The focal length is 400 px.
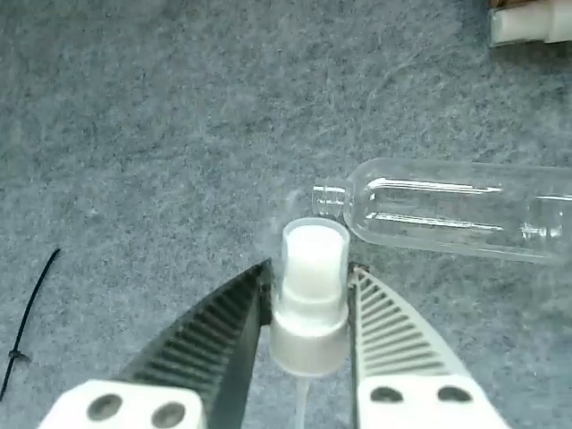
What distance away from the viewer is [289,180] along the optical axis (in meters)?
0.23

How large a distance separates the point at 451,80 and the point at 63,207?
243 millimetres

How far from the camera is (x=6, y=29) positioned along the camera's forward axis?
0.28m

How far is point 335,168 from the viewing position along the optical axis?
21.9 centimetres

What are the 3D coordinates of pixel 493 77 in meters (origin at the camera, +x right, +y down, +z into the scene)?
(0.104, -0.068, 0.202)

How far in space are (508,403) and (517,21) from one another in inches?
7.00

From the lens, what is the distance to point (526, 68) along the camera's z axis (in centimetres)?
19.8

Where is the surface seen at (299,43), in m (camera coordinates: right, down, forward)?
(0.008, -0.095, 0.227)

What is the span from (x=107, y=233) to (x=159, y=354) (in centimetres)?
18.4

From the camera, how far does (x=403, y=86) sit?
0.697ft

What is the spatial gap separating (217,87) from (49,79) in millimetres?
122

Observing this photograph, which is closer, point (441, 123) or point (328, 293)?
point (328, 293)

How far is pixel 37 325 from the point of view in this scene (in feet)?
0.86

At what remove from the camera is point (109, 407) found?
7.4 centimetres

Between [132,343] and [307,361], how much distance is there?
0.16m

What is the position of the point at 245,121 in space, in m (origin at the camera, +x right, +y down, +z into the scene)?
(-0.023, -0.053, 0.233)

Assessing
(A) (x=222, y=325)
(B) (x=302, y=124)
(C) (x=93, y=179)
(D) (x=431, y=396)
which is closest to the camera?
(D) (x=431, y=396)

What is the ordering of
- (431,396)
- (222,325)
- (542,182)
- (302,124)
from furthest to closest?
(302,124) → (542,182) → (222,325) → (431,396)

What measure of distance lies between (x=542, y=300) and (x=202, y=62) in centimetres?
22.1

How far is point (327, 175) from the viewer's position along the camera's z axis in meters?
0.22

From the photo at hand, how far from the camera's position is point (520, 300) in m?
0.19

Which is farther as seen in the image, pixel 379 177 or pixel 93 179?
pixel 93 179

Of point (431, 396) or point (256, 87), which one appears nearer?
point (431, 396)
